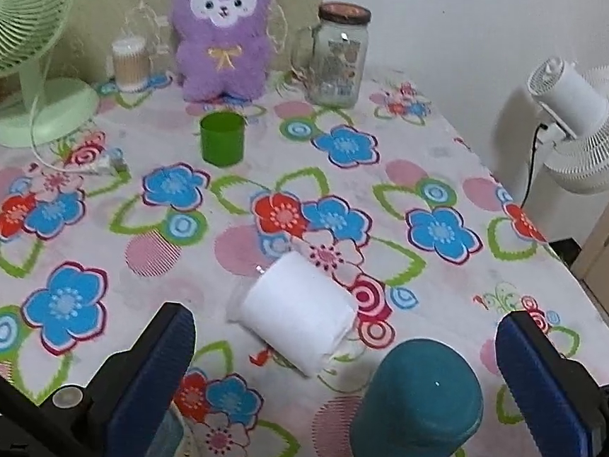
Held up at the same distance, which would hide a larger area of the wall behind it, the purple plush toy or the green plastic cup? The purple plush toy
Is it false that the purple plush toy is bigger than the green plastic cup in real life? No
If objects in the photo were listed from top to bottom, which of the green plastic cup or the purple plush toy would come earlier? The purple plush toy
